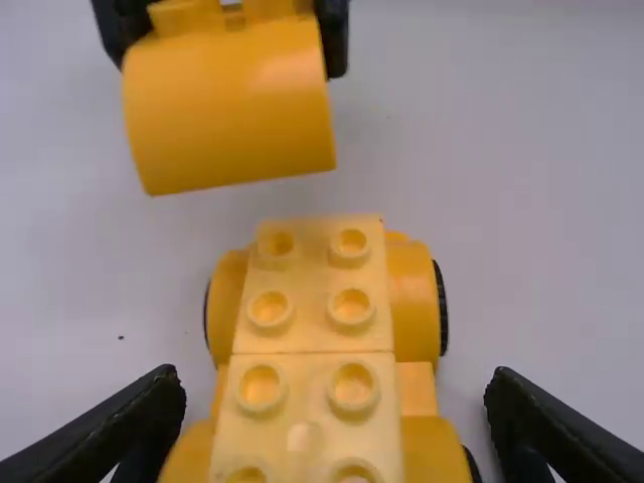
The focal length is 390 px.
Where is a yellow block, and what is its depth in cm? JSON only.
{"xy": [305, 417], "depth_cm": 6.7}
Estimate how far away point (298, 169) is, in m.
0.068
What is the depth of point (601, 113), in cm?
18.5
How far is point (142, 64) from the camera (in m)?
0.065
